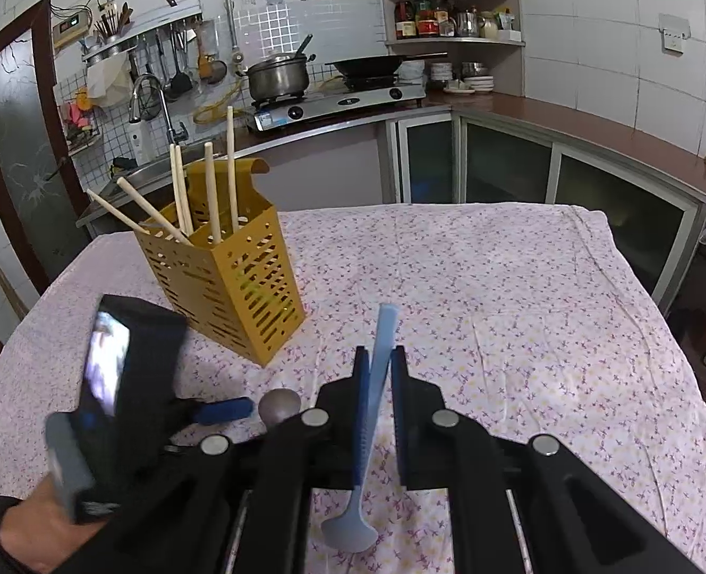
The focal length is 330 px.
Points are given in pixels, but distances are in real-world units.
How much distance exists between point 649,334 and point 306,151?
116.1 centimetres

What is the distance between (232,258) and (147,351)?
0.126m

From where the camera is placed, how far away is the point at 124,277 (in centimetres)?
46.0

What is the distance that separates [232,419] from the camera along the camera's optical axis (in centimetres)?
24.6

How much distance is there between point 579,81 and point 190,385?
1.777 m

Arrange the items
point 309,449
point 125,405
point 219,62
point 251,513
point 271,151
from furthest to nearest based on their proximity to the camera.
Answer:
point 219,62 → point 271,151 → point 125,405 → point 309,449 → point 251,513

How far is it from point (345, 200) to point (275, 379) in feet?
3.726

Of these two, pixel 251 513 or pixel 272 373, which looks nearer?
pixel 251 513

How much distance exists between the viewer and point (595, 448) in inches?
6.82

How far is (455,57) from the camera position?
1520 millimetres

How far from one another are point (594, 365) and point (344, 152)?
1.169 meters

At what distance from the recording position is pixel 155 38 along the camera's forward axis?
0.928 metres

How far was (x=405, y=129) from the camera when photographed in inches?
46.75

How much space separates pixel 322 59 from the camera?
1.388m

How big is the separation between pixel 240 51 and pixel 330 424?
1.648m

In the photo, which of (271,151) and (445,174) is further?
(445,174)

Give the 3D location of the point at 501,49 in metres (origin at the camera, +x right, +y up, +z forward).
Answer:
(0.802, 1.312, 1.313)

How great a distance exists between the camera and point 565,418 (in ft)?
0.661

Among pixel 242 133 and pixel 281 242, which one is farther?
pixel 242 133

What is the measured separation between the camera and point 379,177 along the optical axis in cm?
134.1

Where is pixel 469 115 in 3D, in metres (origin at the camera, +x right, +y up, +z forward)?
(0.468, 0.696, 1.138)

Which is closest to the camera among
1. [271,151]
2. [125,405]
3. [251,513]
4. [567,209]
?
[251,513]

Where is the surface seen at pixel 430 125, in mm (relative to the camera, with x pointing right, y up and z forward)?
(315, 675, 1221)
